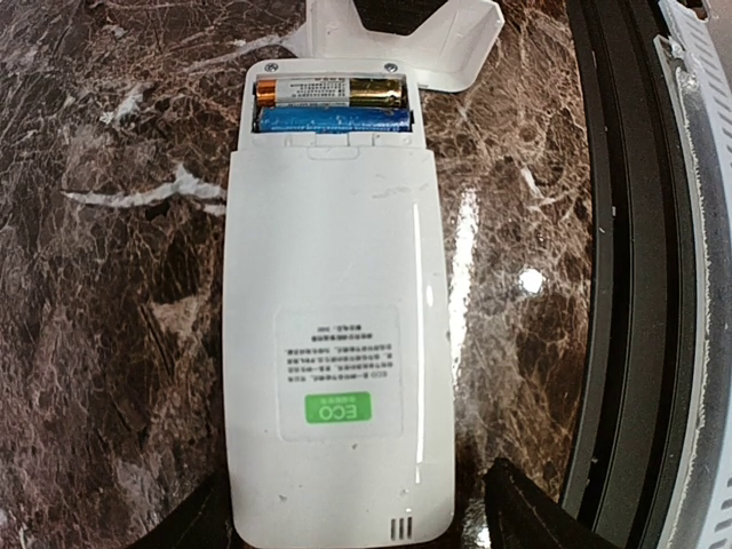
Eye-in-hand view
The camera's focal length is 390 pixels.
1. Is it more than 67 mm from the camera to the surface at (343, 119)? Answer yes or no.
Yes.
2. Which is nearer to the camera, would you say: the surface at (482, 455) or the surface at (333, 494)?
The surface at (333, 494).
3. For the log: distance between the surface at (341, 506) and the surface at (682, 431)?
131 mm.
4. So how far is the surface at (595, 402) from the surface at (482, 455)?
43 mm.
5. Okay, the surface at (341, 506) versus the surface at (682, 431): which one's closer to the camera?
The surface at (341, 506).
